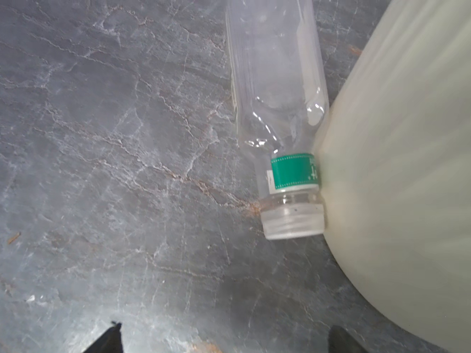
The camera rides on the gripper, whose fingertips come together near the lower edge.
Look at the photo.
Q: how much do we shift the wrist sideways to center the fingers on the bottle seen at (288, 96)
Reply in plain English.
A: Approximately 1.7 inches right.
Q: How far ahead of the fingertips, along the approach axis, is the bottle seen at (288, 96)? Reply in plain English.
A: About 4.0 inches, forward only.
